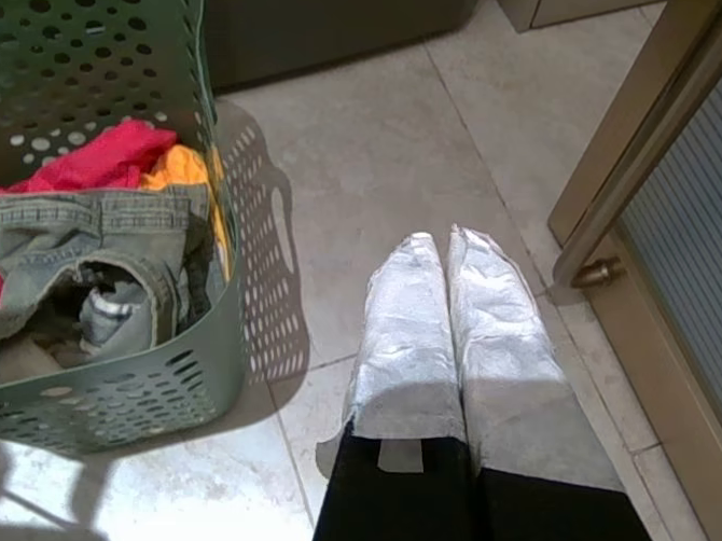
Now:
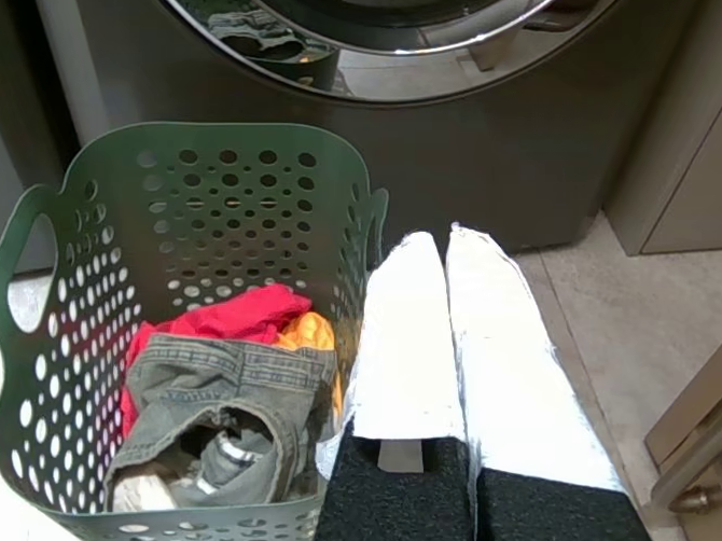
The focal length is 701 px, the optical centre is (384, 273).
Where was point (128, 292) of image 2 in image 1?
out of view
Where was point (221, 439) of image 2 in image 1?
[94, 296]
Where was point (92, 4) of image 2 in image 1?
out of view
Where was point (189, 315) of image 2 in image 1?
[43, 170]
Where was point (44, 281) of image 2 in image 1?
out of view
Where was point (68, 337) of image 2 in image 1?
out of view
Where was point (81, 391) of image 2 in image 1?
out of view
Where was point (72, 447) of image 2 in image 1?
out of view
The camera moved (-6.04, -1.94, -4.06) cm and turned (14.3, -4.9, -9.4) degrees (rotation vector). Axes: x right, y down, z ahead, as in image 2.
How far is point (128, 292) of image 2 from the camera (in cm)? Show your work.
Match in image 1: out of view, so can't triangulate
Estimated depth ≈ 75.7 cm
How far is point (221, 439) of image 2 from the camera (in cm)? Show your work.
Match in image 1: (94, 296)
Lens distortion: small
With the camera's turn undone = (94, 296) rotated by (-14.3, 4.9, 9.4) degrees = (140, 428)
Shift in x = 140 − 221 = -81 px
Pixels from centre = 140 − 384 = -244 px
Depth = (focal length × move right − pixels from centre × move ahead) / shift = (701 × (-6.04) − (-244) × (-4.06)) / (-81) = (-4234.04 − 990.64) / (-81) = -5224.68 / (-81) = 64.5 cm
